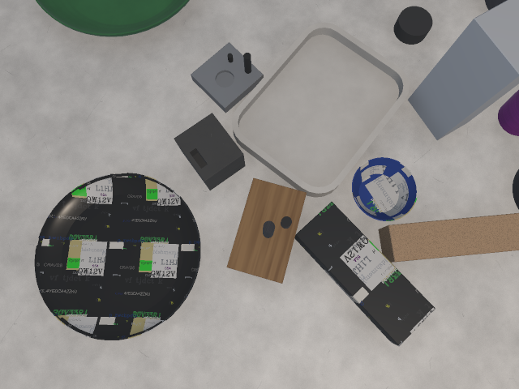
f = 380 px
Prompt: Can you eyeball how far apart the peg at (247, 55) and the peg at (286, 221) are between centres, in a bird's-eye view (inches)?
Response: 8.9

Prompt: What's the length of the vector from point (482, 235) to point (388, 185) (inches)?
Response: 5.0

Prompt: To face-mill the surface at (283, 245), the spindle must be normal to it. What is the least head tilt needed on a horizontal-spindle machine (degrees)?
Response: 90

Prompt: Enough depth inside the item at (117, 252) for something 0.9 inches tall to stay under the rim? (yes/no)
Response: No.

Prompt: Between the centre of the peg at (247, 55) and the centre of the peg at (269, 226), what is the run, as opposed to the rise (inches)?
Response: 9.2

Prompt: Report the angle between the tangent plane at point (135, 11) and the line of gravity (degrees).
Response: 90

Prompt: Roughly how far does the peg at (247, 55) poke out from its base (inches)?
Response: 1.4

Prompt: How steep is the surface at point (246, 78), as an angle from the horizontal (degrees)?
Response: 0

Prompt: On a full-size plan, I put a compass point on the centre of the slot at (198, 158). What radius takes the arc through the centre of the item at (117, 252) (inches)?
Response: 6.1

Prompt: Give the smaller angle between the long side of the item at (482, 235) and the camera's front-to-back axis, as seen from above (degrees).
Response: 86

